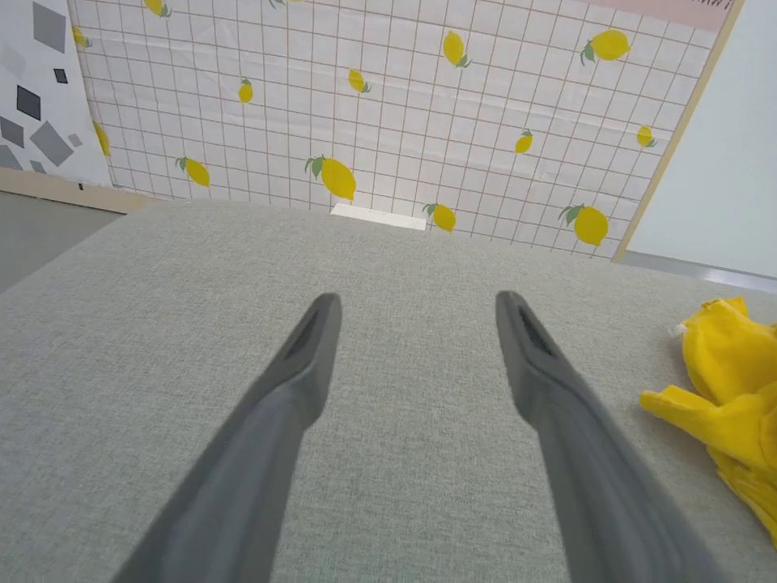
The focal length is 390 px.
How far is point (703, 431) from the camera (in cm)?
19.6
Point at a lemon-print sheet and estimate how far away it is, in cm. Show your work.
Location: (470, 114)
Endpoints: (102, 129), (673, 129)
Size in the image = 673 − 102 = 571 px
Actual size ≈ 122.6 cm
Distance = focal length × actual size / size in the image = 390 × 122.6 / 571 = 83.7 cm
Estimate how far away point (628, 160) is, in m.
0.80
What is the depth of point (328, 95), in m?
0.79
